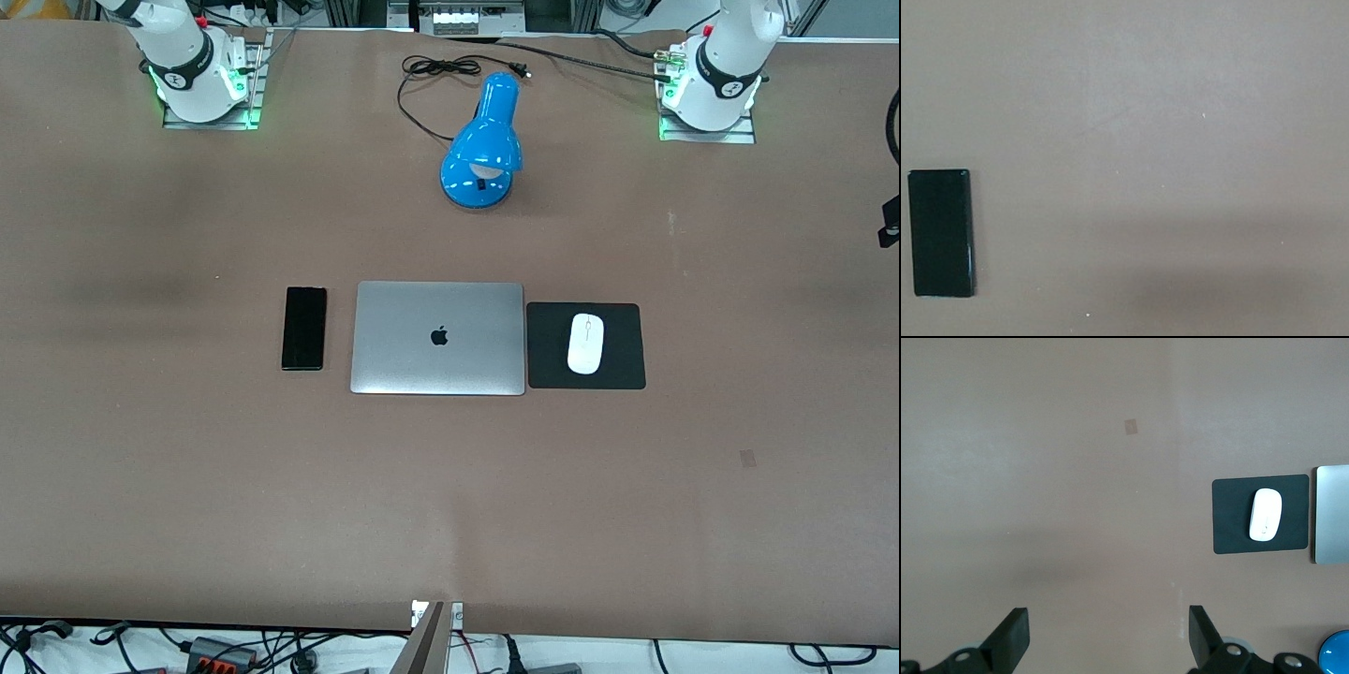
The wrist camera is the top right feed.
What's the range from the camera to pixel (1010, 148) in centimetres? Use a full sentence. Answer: From where the picture was taken, pixel (1010, 148) is about 59 centimeters away.
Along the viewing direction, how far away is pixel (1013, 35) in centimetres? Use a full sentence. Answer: The estimated depth of pixel (1013, 35) from the camera is 58 centimeters.
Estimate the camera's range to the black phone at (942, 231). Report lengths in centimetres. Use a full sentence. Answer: The depth of the black phone at (942, 231) is 60 centimeters.
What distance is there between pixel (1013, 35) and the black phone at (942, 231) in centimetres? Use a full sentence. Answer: As the crow flies, pixel (1013, 35) to the black phone at (942, 231) is 25 centimeters.
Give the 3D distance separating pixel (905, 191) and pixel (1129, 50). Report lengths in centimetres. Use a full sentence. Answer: Measured point to point, pixel (905, 191) and pixel (1129, 50) are 32 centimeters apart.
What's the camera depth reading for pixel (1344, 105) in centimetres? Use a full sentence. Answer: From the lens, pixel (1344, 105) is about 53 centimeters away.
